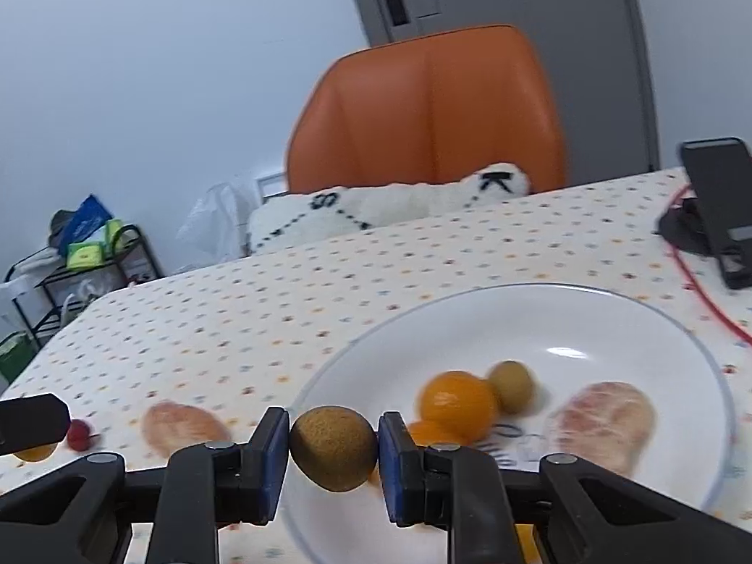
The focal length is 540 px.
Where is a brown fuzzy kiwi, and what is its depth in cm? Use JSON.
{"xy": [333, 449], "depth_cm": 12.3}
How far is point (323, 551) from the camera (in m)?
0.195
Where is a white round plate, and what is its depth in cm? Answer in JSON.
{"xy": [677, 337], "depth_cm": 22.6}
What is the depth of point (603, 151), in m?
1.612
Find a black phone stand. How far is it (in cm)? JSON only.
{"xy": [738, 213], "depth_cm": 30.0}
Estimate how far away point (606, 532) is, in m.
0.063
